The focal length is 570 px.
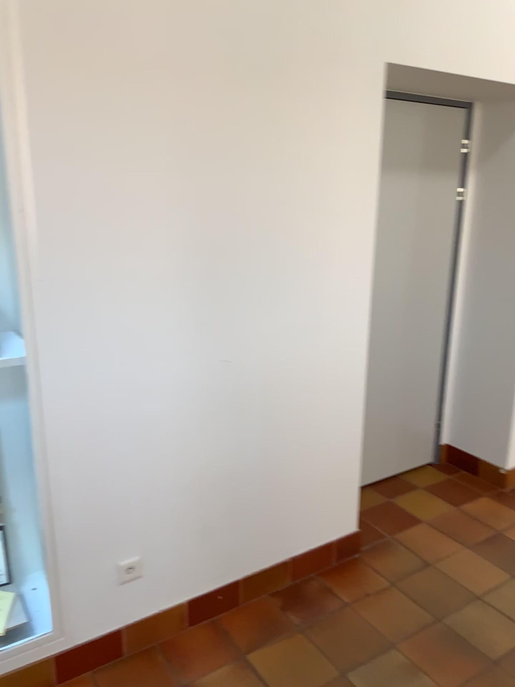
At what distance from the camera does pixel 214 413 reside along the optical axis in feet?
6.80

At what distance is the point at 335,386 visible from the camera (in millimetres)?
2371

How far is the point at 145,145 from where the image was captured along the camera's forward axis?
172 centimetres

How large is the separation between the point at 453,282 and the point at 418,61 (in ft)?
4.63

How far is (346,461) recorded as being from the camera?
2.51 metres

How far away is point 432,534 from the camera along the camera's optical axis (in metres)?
2.80

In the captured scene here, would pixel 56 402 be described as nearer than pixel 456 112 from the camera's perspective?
Yes

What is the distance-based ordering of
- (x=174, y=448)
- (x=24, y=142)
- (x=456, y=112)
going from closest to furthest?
(x=24, y=142) → (x=174, y=448) → (x=456, y=112)

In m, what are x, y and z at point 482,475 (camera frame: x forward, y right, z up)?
(3.33, 1.32, -0.81)

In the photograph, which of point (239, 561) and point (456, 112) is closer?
point (239, 561)

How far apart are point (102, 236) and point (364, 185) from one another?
1062 mm

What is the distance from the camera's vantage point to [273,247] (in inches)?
80.8

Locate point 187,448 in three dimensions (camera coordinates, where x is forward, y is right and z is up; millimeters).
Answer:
(2043, -246, -403)

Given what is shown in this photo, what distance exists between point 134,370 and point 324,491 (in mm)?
1085

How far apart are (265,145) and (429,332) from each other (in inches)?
69.4

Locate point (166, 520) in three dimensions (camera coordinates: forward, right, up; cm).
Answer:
(206, -33, -67)

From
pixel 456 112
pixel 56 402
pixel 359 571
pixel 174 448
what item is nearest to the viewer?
pixel 56 402

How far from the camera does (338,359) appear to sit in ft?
7.70

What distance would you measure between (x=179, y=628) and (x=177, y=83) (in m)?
1.93

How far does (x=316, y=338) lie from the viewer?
2.26m

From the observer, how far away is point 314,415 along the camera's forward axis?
7.68 feet

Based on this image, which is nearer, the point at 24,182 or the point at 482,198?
the point at 24,182

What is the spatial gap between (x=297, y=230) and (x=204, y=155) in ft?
1.51
